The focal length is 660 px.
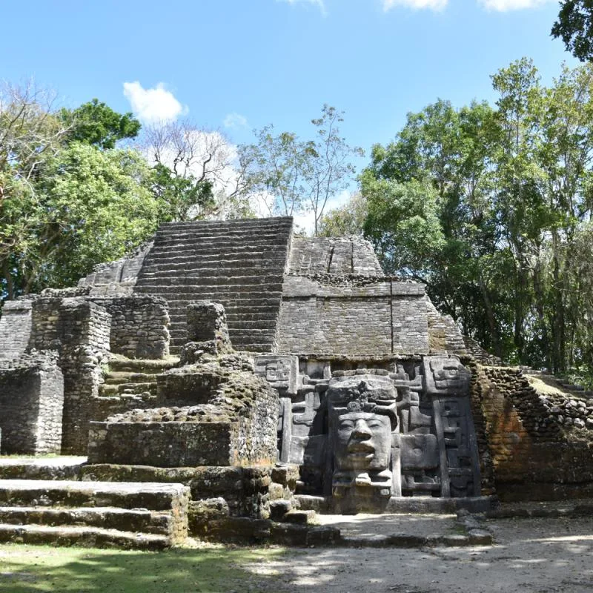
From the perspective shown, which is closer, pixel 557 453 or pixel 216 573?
pixel 216 573

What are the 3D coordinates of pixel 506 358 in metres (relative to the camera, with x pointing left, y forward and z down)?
(-7.99, 25.06, 2.35)

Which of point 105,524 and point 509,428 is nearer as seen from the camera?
point 105,524

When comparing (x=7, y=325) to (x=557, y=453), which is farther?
(x=7, y=325)

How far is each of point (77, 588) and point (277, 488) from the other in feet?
12.6

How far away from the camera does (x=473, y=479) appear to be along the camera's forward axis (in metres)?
8.78

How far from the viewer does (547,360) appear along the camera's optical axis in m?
22.2

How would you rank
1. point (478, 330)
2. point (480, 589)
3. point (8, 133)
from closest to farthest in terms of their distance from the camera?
point (480, 589) → point (8, 133) → point (478, 330)

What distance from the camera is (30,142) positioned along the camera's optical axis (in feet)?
67.0

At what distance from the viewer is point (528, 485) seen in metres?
9.27

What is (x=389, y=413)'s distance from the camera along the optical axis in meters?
9.02

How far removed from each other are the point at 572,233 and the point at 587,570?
17907mm

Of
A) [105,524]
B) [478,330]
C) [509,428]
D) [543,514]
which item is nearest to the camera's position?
[105,524]

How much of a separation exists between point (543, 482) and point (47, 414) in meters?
7.99

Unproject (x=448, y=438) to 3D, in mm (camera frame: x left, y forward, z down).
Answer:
(-2108, 9125, 1965)

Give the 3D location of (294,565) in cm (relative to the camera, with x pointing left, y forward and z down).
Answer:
(1, 499, 204)

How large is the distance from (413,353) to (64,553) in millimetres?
6381

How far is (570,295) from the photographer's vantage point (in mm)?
19953

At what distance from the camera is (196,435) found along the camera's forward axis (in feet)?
21.3

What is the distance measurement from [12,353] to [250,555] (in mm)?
12810

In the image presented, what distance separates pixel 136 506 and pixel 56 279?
19518 millimetres

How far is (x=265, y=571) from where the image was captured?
15.6 feet

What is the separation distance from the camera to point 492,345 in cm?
2533
